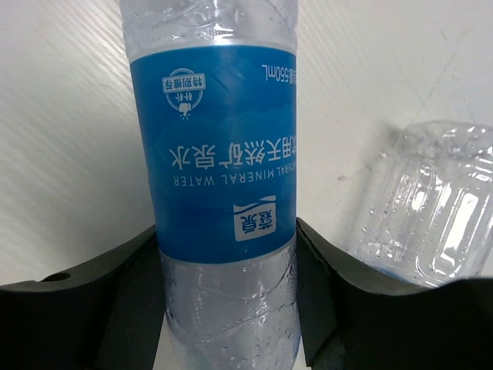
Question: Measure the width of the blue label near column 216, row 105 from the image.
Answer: Roughly 5.2 centimeters

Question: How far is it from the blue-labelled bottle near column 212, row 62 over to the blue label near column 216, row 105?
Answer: Roughly 1.2 centimeters

